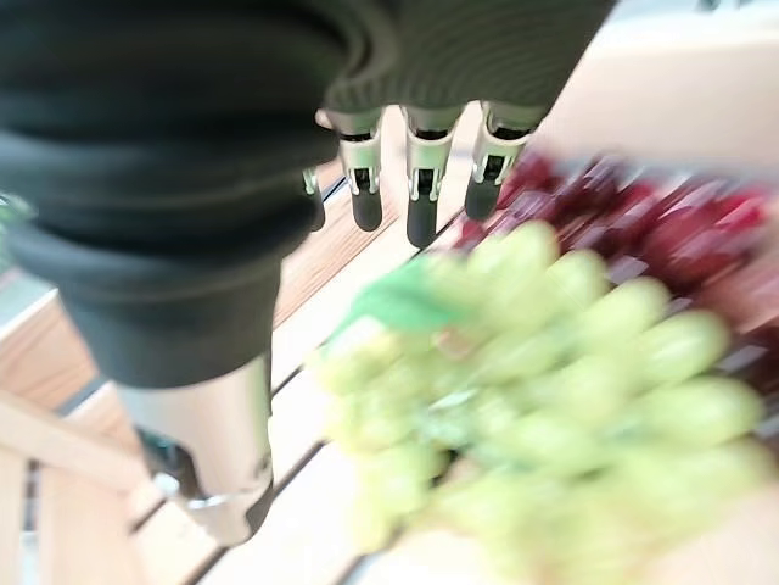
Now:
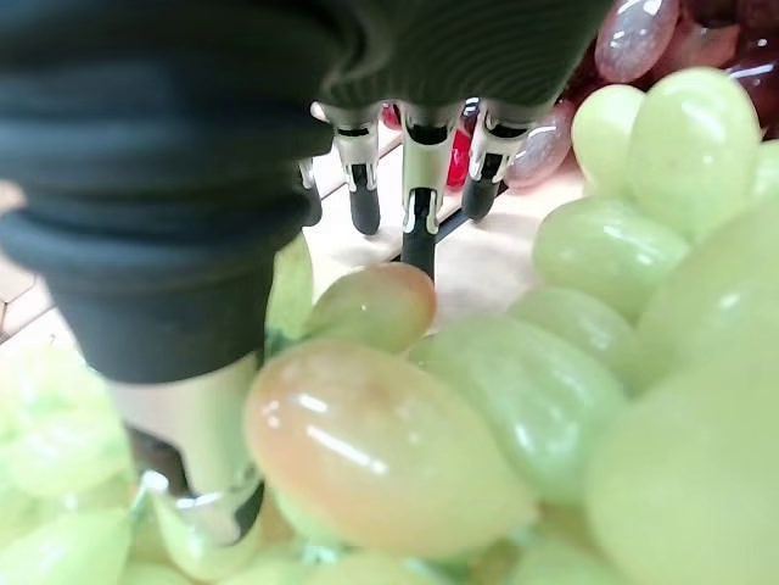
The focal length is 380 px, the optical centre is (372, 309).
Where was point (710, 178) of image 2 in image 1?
[646, 451]
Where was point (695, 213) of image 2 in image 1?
[643, 469]
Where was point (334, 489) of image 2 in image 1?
out of view
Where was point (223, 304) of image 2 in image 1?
on the gripper
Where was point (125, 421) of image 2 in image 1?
on the gripper
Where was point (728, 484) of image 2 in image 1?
out of view
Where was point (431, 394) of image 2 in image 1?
out of view
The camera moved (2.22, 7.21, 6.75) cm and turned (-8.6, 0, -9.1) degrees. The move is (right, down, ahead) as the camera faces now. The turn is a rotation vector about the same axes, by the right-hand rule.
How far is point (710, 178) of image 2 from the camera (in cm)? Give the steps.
In image 1: (646, 451)
Lens distortion: small
Without the rotation = (646, 451) rotated by (8.6, 0, 9.1) degrees = (612, 428)
Shift in y = 428 - 178 = 250 px
Pixels from centre = 428 - 309 = 119 px
Depth = (focal length * move down - pixels from centre * move ahead) / shift = (380 * 7.21 - 119 * 6.75) / 250 = (2739.8 - 803.25) / 250 = 1936.55 / 250 = 7.7 cm
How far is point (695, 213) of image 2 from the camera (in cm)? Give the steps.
In image 1: (643, 469)
Lens distortion: small
Without the rotation = (643, 469) rotated by (8.6, 0, 9.1) degrees = (605, 443)
Shift in y = 443 - 213 = 230 px
Pixels from centre = 443 - 309 = 134 px
Depth = (focal length * move down - pixels from centre * move ahead) / shift = (380 * 7.21 - 134 * 6.75) / 230 = (2739.8 - 904.5) / 230 = 1835.3 / 230 = 8.0 cm
